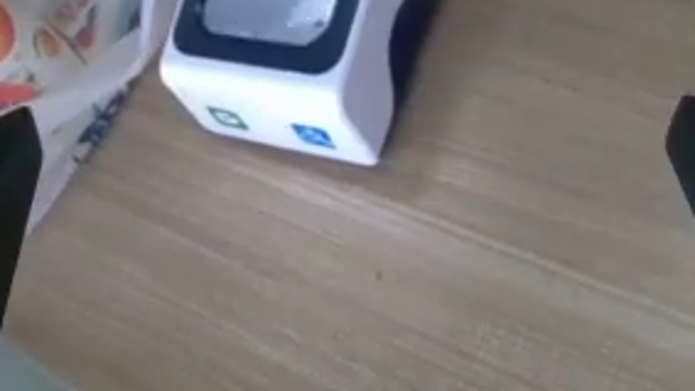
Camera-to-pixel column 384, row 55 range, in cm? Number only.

32.3

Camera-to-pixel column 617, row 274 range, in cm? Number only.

29.7

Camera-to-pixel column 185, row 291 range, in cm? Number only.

34.5

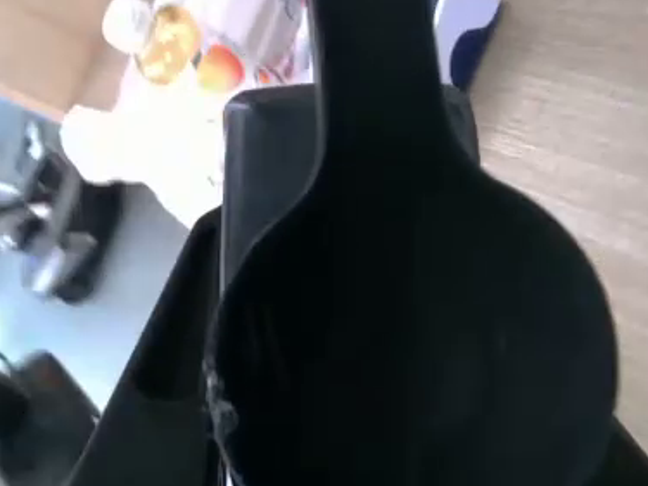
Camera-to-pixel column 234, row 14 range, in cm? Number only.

57.0

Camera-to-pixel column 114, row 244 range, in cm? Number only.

193.8

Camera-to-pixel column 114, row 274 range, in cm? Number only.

188.6

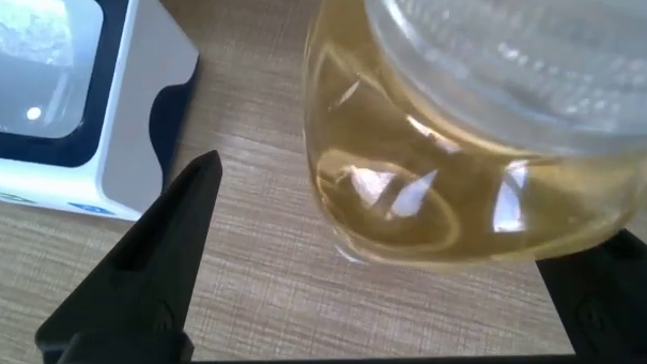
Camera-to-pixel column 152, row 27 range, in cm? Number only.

15.5

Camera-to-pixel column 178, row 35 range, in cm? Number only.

17.5

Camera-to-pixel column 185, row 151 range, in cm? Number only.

19.6

